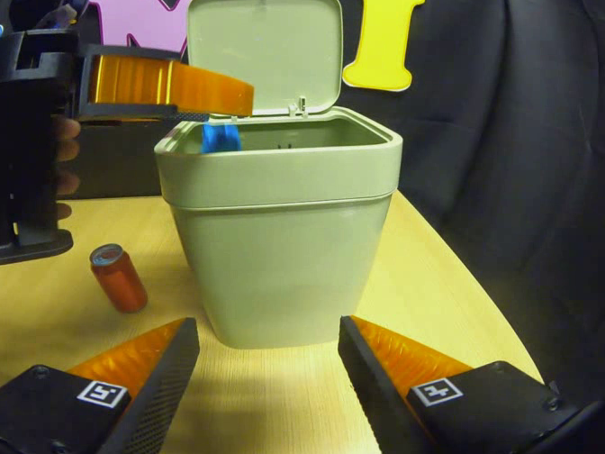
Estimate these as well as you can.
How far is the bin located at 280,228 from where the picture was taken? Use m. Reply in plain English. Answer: 0.221m from the camera.
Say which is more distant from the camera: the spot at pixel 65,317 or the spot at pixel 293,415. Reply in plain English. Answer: I think the spot at pixel 65,317.
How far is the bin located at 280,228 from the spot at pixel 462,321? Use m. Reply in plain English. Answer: ~0.342m
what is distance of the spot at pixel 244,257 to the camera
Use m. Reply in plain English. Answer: About 0.234m.
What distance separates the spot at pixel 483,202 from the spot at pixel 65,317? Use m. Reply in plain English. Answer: They're about 0.971m apart.
